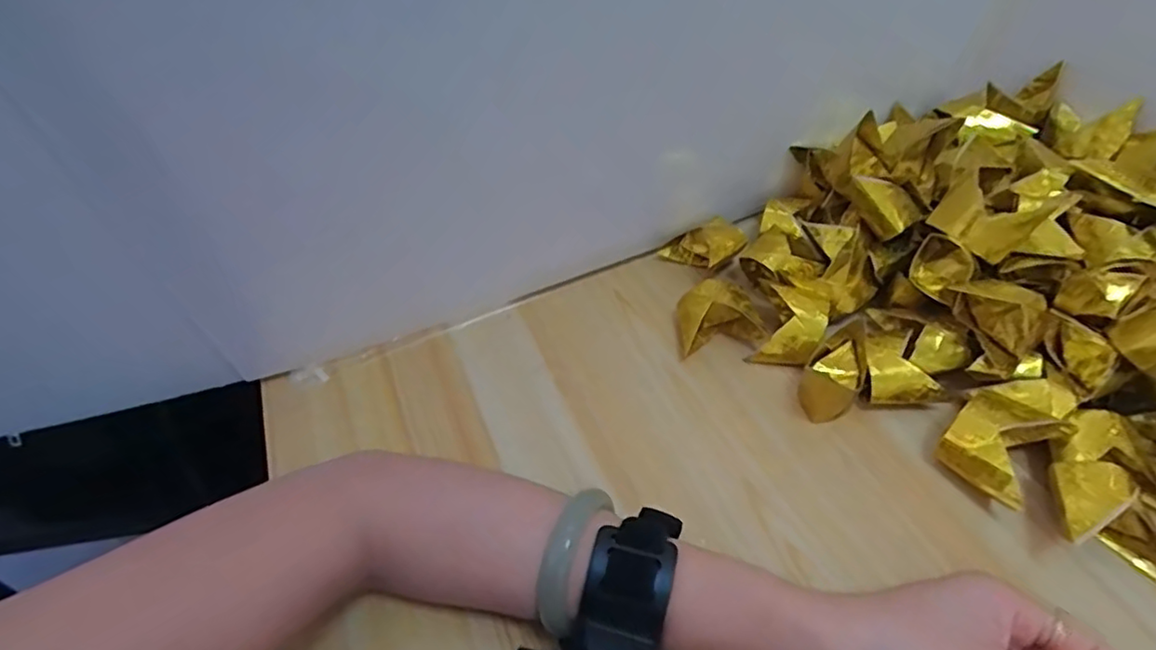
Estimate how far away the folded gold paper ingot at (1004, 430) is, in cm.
33.2
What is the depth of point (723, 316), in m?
0.39
